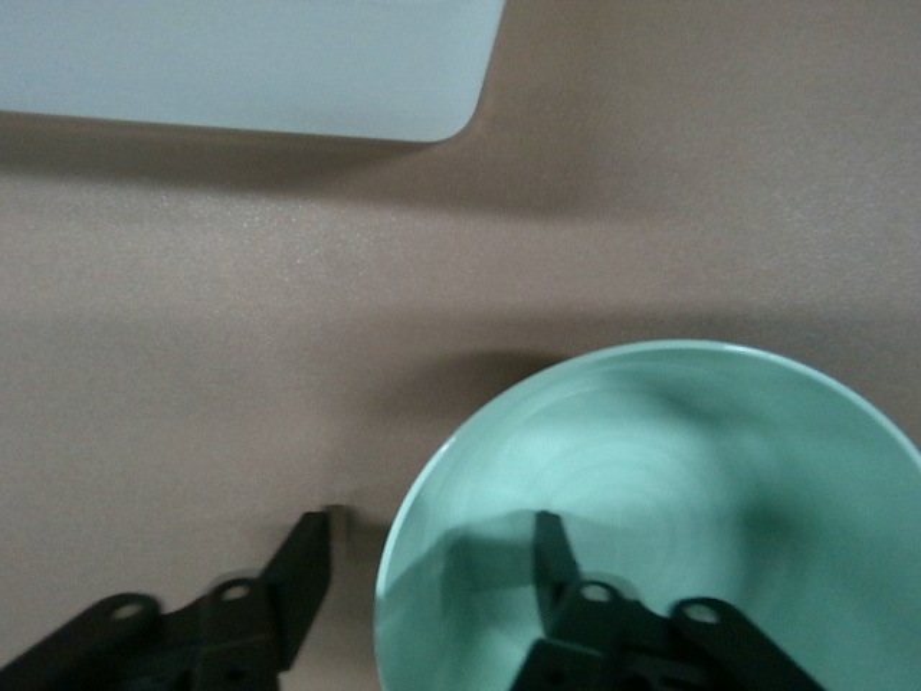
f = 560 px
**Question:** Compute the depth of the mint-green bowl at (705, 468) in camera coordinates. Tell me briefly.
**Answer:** The mint-green bowl at (705, 468) sits about 154 millimetres away.

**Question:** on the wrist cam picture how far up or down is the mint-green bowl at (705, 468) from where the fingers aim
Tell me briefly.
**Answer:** About 31 millimetres up.

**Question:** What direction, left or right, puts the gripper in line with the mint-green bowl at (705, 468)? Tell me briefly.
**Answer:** Right for the mint-green bowl at (705, 468).

